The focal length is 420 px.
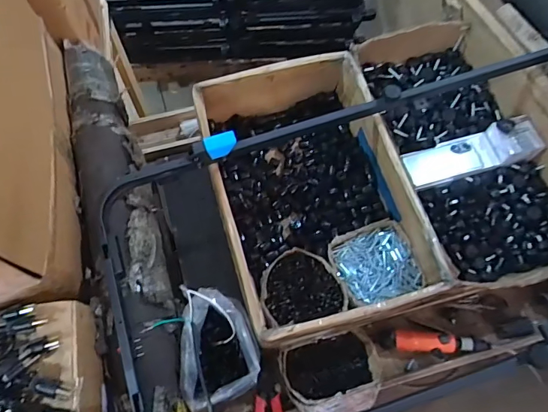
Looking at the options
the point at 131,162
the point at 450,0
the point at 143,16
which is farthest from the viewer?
the point at 143,16

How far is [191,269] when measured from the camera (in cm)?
96.6

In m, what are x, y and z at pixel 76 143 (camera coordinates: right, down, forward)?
(-0.383, -0.121, 0.796)

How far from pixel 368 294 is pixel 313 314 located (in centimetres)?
11.1

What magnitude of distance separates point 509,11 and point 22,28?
112.6 centimetres

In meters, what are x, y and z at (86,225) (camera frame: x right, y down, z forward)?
(-0.341, 0.035, 0.748)

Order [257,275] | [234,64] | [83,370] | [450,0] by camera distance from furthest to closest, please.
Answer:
[234,64]
[450,0]
[257,275]
[83,370]

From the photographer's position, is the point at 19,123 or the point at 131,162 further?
the point at 131,162

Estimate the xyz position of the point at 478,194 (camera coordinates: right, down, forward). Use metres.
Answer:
(0.443, -0.025, 0.944)

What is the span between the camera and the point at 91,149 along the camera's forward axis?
77.1 cm

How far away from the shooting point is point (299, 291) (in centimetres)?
80.9

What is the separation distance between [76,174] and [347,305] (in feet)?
1.866

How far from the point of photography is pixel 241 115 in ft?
3.170

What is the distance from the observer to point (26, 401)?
1.792ft

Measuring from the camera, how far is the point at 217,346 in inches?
30.61

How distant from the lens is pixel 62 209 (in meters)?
0.686

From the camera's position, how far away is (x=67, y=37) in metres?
0.868

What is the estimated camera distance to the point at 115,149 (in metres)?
0.781

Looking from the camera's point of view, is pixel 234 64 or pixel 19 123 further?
pixel 234 64

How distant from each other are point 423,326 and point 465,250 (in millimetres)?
178

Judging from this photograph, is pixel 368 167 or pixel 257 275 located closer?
pixel 257 275

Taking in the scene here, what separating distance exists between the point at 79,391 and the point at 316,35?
165.9 cm

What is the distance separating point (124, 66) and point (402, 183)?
101.4 centimetres
